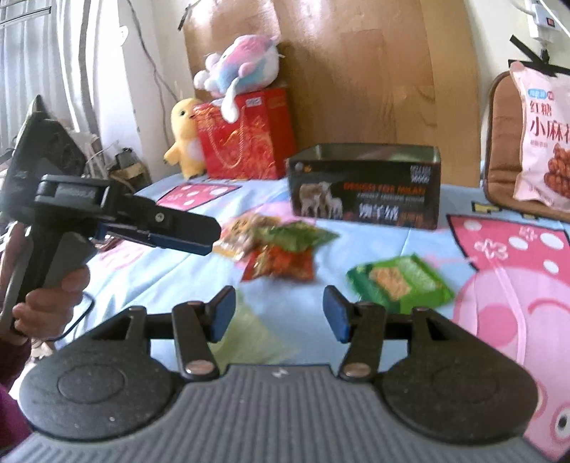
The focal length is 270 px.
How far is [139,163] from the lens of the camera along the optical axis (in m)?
0.749

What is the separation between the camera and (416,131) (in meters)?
0.447

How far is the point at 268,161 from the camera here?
0.546m

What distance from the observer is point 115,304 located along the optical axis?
0.257m

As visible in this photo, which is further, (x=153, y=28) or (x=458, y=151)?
(x=153, y=28)

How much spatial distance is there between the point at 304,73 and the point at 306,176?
12.79 inches

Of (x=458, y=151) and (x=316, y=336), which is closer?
(x=316, y=336)

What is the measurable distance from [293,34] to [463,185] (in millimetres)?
480

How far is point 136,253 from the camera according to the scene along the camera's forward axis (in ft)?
1.166

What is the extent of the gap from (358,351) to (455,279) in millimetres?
201

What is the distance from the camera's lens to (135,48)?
0.623 metres

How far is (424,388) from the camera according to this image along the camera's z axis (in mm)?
44

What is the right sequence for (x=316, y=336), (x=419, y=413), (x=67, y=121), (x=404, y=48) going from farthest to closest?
(x=67, y=121) → (x=404, y=48) → (x=316, y=336) → (x=419, y=413)

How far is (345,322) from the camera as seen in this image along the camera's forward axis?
0.087m

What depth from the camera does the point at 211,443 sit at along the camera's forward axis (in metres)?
0.035

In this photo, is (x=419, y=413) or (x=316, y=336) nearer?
(x=419, y=413)

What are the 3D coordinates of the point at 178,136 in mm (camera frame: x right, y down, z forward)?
(-263, -245, 629)

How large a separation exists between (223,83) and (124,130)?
1.703 ft

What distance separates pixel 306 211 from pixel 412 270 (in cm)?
18.4

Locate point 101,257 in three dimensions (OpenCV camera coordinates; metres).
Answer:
(-0.290, 0.045, 0.361)

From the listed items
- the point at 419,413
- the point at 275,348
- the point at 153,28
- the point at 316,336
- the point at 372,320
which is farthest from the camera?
the point at 153,28

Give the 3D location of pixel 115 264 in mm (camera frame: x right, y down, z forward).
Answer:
(-239, 51, 333)

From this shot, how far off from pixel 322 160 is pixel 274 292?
0.172m
